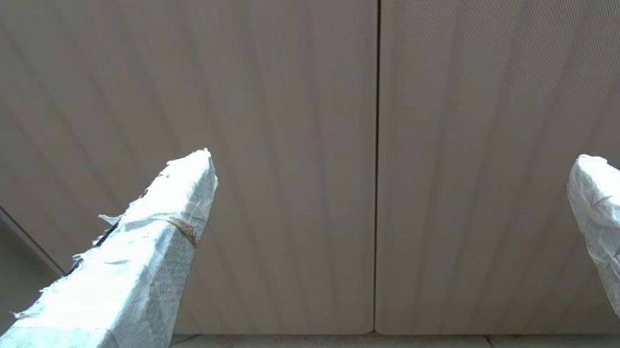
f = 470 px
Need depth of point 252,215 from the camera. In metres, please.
0.537 metres from the camera.
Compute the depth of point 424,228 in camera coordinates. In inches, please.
About 21.0 inches from the camera.
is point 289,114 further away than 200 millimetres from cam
Yep
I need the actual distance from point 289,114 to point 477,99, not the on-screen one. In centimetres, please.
I get 16.3 centimetres.
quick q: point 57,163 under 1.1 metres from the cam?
Yep
